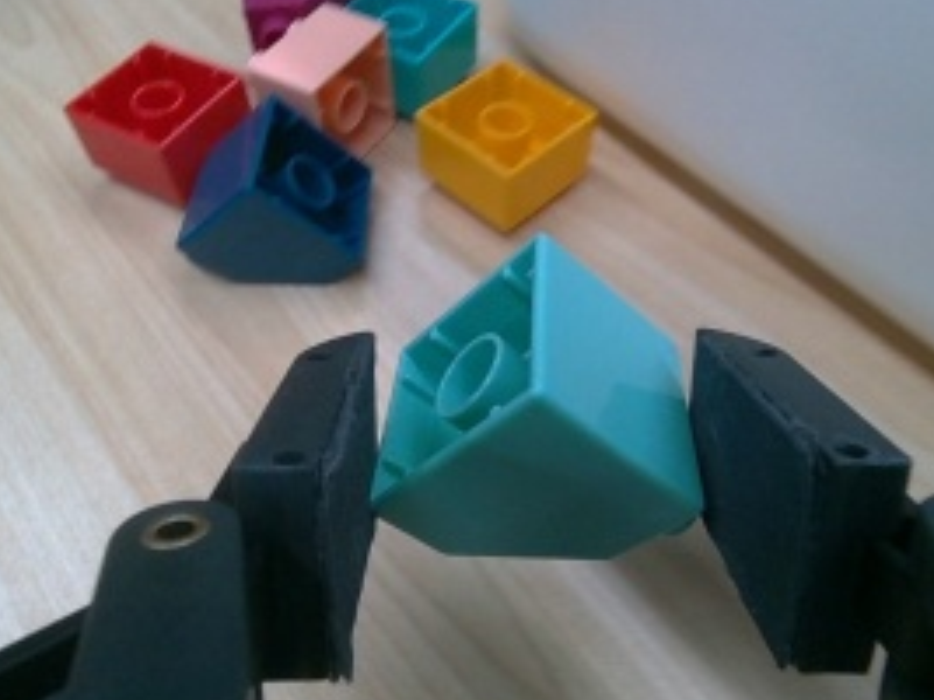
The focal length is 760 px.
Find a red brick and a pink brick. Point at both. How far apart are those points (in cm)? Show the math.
Red brick: at (155, 113), depth ≈ 18.4 cm
Pink brick: at (330, 71), depth ≈ 17.9 cm
Gap in the image plane ≈ 4.4 cm
Depth gap = 18.4 - 17.9 = 0.5 cm
Straight-line distance = √(gap in the image plane² + depth gap²) = √(4.4² + 0.5²) = 4.4 cm
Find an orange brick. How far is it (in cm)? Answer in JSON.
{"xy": [508, 138], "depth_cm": 18.0}
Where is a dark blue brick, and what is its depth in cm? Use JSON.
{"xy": [274, 194], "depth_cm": 17.0}
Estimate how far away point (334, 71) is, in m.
0.179
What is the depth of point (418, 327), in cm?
17.4
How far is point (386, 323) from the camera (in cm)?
17.5
